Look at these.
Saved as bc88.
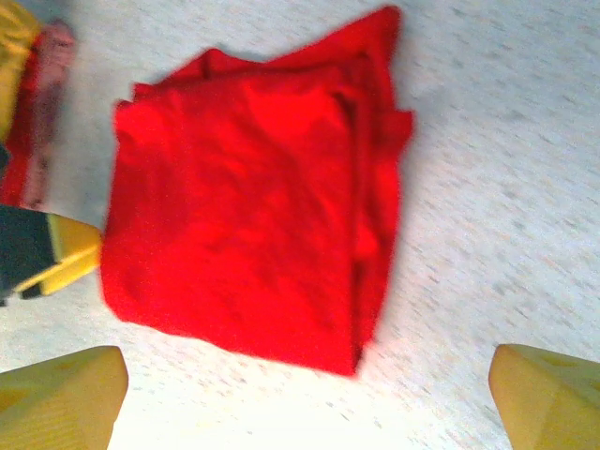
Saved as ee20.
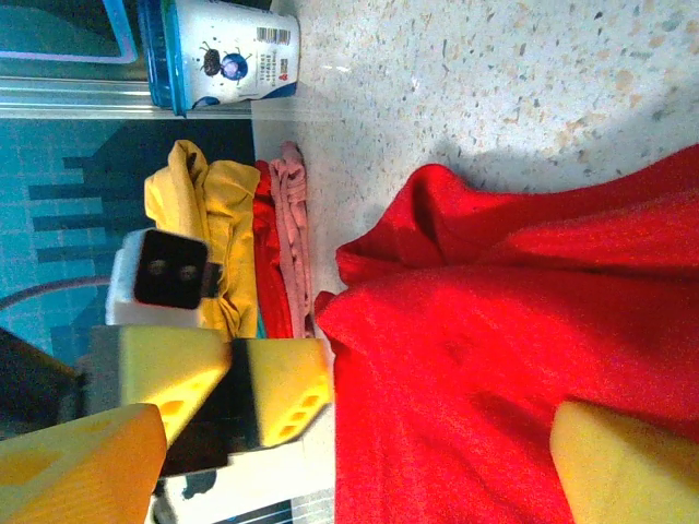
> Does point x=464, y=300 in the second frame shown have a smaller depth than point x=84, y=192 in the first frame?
Yes.
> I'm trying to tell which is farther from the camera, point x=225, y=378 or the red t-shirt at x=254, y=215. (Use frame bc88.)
point x=225, y=378
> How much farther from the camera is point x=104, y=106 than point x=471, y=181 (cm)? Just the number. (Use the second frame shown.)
43.9
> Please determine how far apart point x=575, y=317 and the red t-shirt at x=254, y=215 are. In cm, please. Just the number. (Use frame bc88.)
18.5
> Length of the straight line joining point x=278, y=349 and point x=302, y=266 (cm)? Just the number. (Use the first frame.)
5.3
